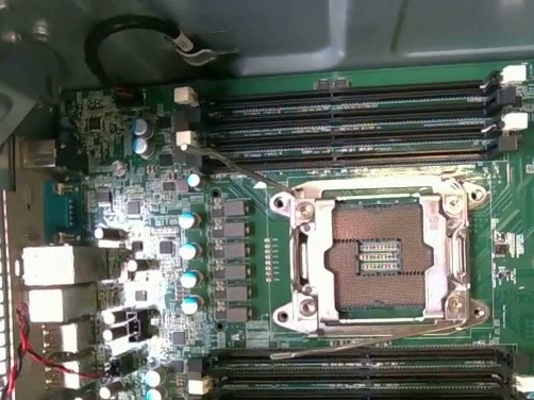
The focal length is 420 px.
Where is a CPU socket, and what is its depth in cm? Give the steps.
Pixel: (381, 265)
Endpoints: (290, 257), (467, 254)
Apparent size = sqrt((467 - 290)^2 + (257 - 254)^2) = 177 px
Real size ≈ 8.3 cm
Depth = focal length * real size / apparent size = 420 * 8.3 / 177 = 19.7 cm
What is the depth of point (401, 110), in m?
0.197
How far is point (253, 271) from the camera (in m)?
0.209
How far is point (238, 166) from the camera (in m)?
0.206
